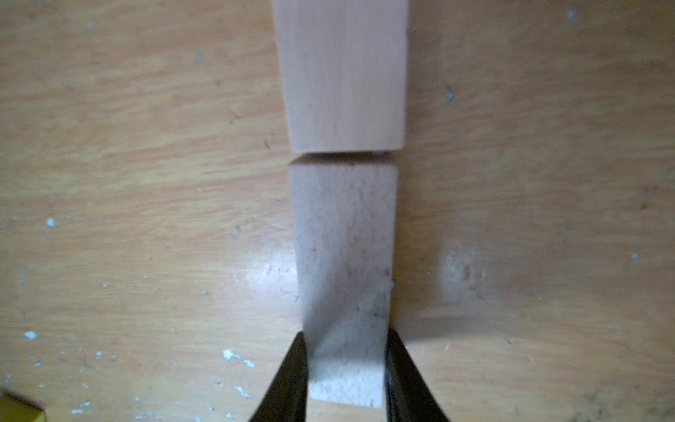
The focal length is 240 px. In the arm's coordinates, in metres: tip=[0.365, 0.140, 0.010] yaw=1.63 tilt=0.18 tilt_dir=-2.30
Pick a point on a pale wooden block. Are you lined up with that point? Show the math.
Pale wooden block: pixel (348, 270)
Where the gripper would land: (340, 344)
Offset right in the image ≈ 0.004 m
Offset up in the image ≈ 0.041 m
Image right, in the arm's axes = (cos(yaw), sin(yaw)) = (cos(1.63), sin(1.63)) = (-0.059, 0.998)
Image up, in the arm's axes = (-sin(yaw), cos(yaw)) = (-0.998, -0.059)
Move = offset right × image right + offset up × image up = 0.004 × (-0.059, 0.998) + 0.041 × (-0.998, -0.059) = (-0.041, 0.002) m
New position = tip + move = (0.365, 0.140) + (-0.041, 0.002) = (0.324, 0.142) m
Distance to move = √((-0.041)² + 0.002²) = 0.041 m
Lined up (within 0.02 m)? 0.041 ≥ 0.02, so no
